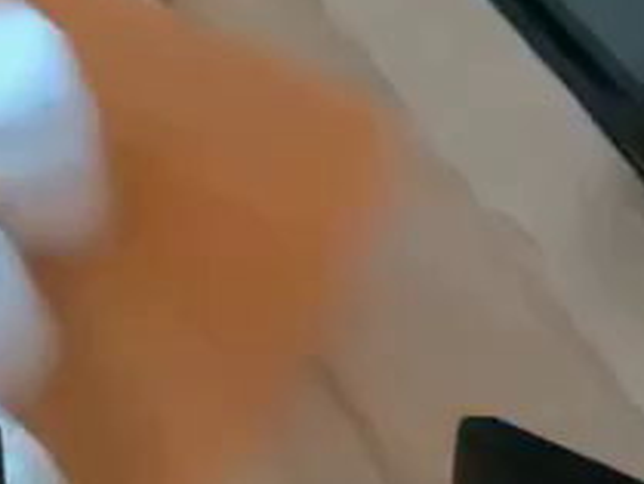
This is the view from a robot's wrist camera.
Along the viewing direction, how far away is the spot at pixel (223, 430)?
Estimated at 10.5 inches.
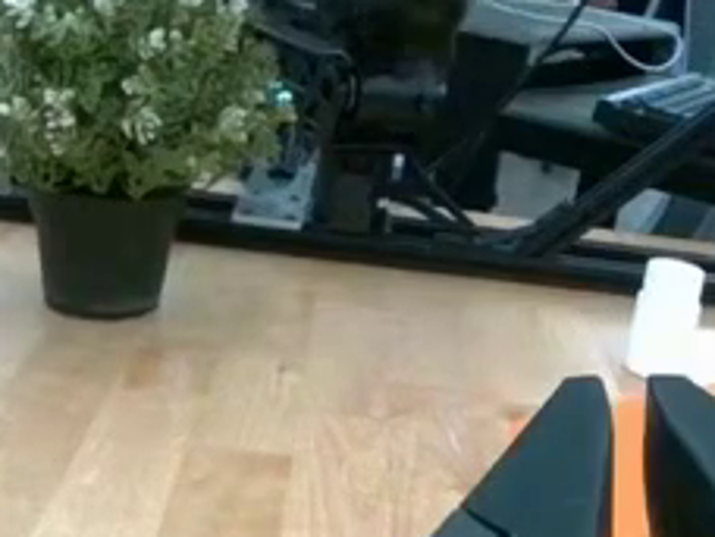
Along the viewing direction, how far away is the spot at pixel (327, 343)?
Estimated at 23.5 inches.
